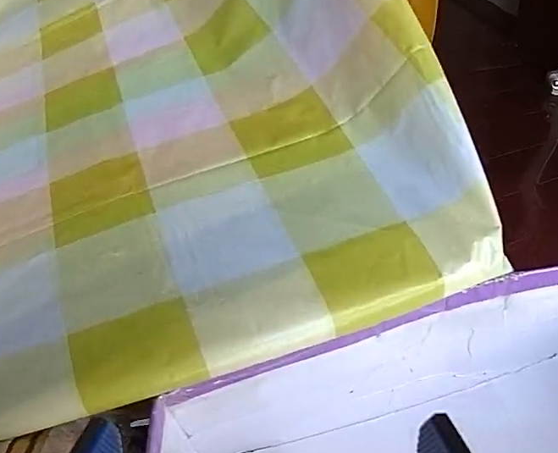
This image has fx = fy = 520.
What depth does the camera see the spot at (113,324) at, in metres?
=> 0.22
How far into the scene is the spot at (542,433), counting from the camera, in metres?
=> 0.30
Estimate how far from the lens the spot at (28,205) is. Give it in metres.
=> 0.28
Tell me how far into the scene the spot at (199,157) sits, measured from the camera. Give it in metres.
=> 0.29
